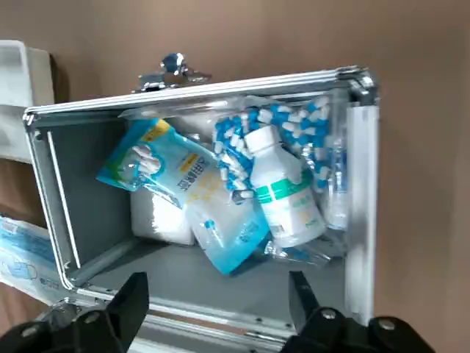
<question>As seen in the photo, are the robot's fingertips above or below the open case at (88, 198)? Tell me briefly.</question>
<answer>The robot's fingertips appear below the open case at (88, 198) in the photo.</answer>
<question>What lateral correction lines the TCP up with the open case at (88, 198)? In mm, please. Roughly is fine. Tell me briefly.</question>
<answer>From here, 131 mm left.</answer>
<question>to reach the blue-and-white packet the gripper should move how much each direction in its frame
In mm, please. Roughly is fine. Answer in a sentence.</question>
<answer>The fingertips need to go 32 mm left, 42 mm up and 118 mm forward.</answer>
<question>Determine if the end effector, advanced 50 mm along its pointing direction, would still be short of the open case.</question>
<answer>yes</answer>
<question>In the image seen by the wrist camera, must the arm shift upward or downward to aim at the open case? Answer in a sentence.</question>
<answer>That's a move up.</answer>
